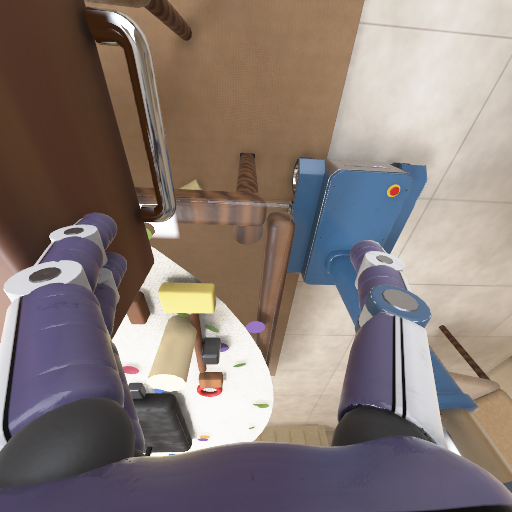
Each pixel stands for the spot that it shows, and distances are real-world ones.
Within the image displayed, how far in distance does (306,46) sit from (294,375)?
2470mm

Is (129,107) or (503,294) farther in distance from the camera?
(503,294)

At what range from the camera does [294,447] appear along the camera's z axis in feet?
0.115

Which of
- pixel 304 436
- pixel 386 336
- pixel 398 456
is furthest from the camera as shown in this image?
pixel 304 436

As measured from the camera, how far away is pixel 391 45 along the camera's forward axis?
2.555ft

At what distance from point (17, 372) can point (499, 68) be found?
1.444 metres

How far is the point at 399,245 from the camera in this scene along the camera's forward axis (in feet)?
4.282

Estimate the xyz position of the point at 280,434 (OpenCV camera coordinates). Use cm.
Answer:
(34.0, 247.6, 302.9)

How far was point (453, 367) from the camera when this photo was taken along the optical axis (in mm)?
2255

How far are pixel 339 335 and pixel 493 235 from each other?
119.1cm

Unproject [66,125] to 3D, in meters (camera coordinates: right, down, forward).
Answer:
(-0.101, -0.069, 0.116)

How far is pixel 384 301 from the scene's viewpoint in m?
0.079

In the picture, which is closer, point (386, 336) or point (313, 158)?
point (386, 336)

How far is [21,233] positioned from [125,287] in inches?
3.68

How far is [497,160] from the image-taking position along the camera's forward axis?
102.9cm

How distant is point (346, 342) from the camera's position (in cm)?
191.2

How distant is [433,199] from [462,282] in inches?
31.10

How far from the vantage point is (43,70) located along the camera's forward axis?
10.2 cm

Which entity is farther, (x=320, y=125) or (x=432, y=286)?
(x=432, y=286)

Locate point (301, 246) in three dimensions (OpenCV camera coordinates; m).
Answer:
(0.216, -0.045, 1.039)

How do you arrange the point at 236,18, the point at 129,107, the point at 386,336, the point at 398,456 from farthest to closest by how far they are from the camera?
1. the point at 129,107
2. the point at 236,18
3. the point at 386,336
4. the point at 398,456

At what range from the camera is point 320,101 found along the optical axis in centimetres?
86.0

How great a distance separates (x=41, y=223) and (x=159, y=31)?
99.2cm
